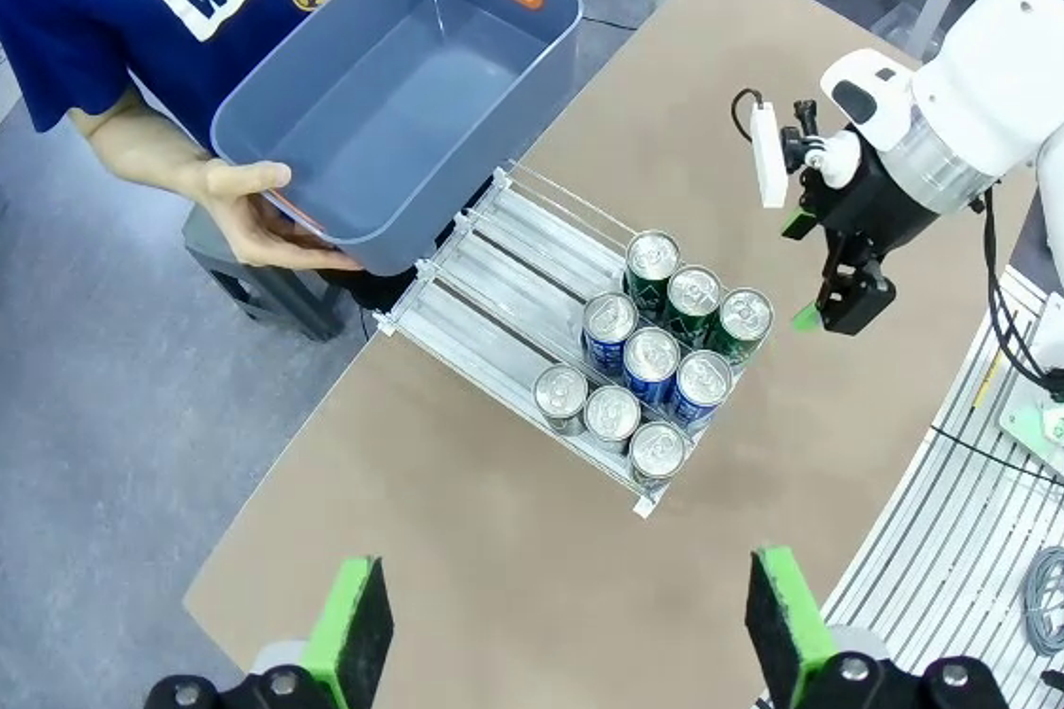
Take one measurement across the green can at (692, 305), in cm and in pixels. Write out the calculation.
True span ≈ 4.6 cm
Edges: (667, 303), (716, 308)
Span in the image = √((716 - 667)² + (308 - 303)²) = 49 px
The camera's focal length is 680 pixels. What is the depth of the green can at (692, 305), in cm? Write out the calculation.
Depth = focal length · true span / span in the image = 680 · 4.6 / 49 = 63.8 cm
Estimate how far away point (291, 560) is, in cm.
72.3
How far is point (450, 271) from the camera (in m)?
0.797
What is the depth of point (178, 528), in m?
1.625
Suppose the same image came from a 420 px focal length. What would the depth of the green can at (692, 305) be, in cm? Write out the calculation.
Depth = focal length · true span / span in the image = 420 · 4.6 / 49 = 39.4 cm
